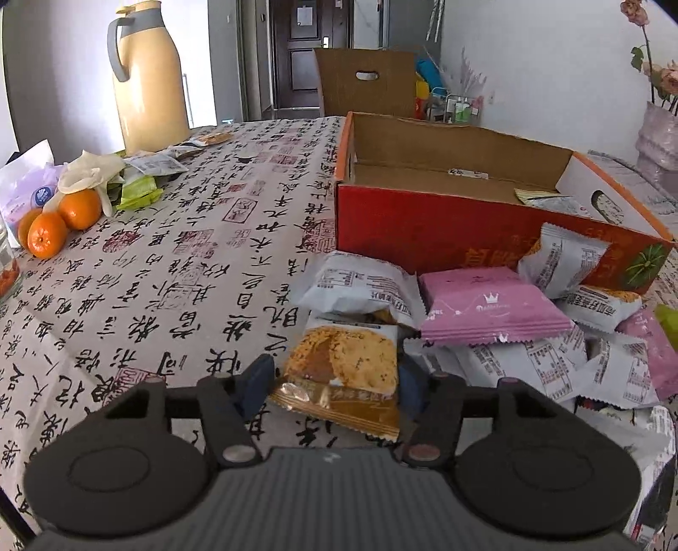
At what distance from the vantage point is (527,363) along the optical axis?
124 millimetres

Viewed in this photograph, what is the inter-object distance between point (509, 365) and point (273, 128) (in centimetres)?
57.5

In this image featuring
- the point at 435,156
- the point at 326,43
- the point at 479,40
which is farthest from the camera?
the point at 326,43

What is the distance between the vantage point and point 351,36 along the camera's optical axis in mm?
3447

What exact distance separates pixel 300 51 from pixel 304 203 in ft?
15.10

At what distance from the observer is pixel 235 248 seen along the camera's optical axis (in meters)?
0.25

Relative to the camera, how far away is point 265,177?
35.3 centimetres

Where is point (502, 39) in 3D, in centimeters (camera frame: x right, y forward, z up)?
(97.4, 121.6, 140.8)

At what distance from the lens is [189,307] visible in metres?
0.20

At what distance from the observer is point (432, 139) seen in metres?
0.35

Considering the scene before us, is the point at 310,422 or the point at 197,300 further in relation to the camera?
the point at 197,300

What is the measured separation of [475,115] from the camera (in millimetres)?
1711

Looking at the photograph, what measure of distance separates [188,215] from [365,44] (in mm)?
4619

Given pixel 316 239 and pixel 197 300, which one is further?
pixel 316 239

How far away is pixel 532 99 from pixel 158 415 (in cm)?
171.6

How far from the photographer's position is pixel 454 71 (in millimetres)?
2012

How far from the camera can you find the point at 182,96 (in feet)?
1.56

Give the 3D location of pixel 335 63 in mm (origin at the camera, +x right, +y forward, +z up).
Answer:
(7, 925, 778)

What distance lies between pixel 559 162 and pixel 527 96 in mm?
1276

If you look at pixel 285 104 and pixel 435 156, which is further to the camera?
pixel 285 104

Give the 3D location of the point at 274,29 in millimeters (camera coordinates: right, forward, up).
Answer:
(-823, 3338, 3582)

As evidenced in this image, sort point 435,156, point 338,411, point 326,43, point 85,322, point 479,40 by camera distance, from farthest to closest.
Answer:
point 326,43, point 479,40, point 435,156, point 85,322, point 338,411

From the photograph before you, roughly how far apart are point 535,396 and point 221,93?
3.04 m
